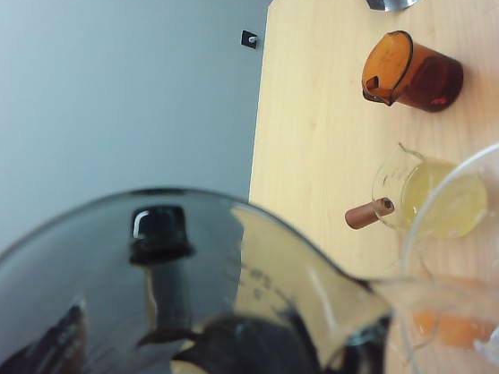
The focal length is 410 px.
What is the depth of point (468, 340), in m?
0.27
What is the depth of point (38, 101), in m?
1.63
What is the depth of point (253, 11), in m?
2.30
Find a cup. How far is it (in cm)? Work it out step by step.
Pixel: (404, 72)
Edge pixels: (405, 104), (421, 45)
Span in the image = sqrt((421 - 405)^2 + (104 - 45)^2) = 61 px
True span ≈ 4.9 cm
Depth = focal length * true span / span in the image = 410 * 4.9 / 61 = 32.9 cm
